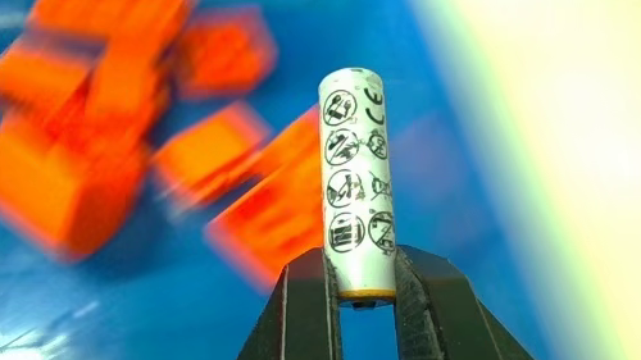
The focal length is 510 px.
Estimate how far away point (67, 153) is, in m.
0.150
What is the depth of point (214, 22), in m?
0.206
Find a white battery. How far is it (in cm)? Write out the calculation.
Pixel: (357, 187)
Opposite edges: (322, 186), (390, 183)
Span in the image = √((390 - 322)² + (186 - 183)²) = 68 px
Physical span ≈ 1.4 cm
Distance from the camera = focal length × physical span / span in the image = 510 × 1.4 / 68 = 10.5 cm
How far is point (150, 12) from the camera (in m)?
0.195
